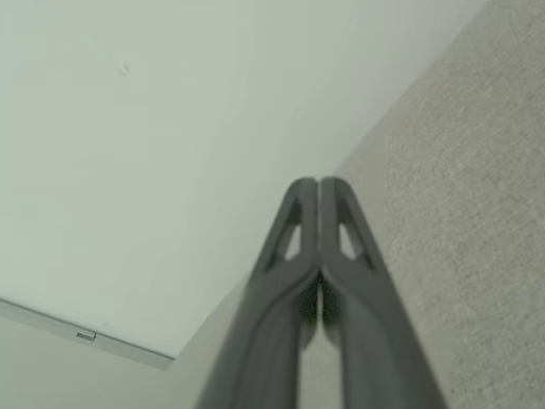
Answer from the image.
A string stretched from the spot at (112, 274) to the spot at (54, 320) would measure 23.0 centimeters.
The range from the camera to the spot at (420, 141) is 38.0 centimeters.
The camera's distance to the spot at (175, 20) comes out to 65.4 centimeters.
